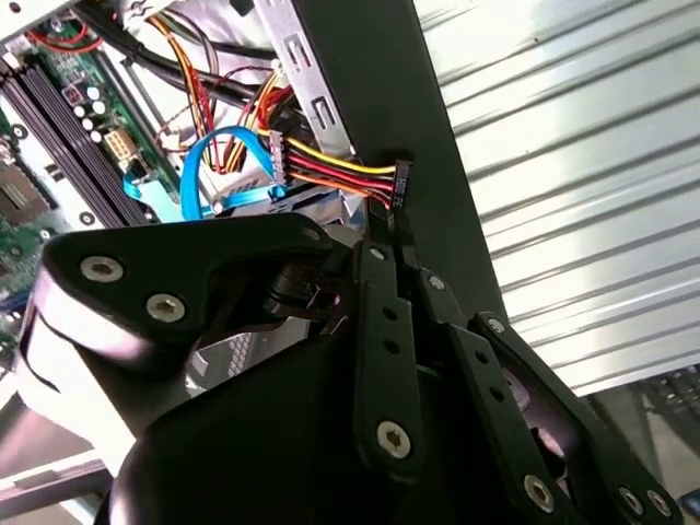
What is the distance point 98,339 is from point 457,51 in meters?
0.310

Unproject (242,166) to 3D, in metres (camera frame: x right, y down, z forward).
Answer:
(-0.078, -0.069, 0.319)

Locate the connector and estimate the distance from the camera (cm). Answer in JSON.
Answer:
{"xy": [401, 184], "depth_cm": 15.5}

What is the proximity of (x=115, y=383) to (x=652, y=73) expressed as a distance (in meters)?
0.390

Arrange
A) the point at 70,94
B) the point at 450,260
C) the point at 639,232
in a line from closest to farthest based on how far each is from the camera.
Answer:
the point at 450,260 → the point at 70,94 → the point at 639,232

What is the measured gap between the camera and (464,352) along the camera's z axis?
3.70 inches

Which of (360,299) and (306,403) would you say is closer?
(306,403)

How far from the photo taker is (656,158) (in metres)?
0.346

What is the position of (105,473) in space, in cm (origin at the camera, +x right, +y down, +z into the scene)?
(-14.8, 13.0, 26.1)

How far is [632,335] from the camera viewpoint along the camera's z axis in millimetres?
435

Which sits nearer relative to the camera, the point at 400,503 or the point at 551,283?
the point at 400,503

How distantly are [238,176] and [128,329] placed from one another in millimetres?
283

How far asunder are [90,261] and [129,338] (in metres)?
0.016

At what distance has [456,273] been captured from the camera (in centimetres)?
19.3

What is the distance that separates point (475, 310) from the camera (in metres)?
0.203

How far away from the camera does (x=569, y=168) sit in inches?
13.83

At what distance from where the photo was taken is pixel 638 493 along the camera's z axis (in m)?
0.082

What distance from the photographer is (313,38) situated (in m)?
0.147
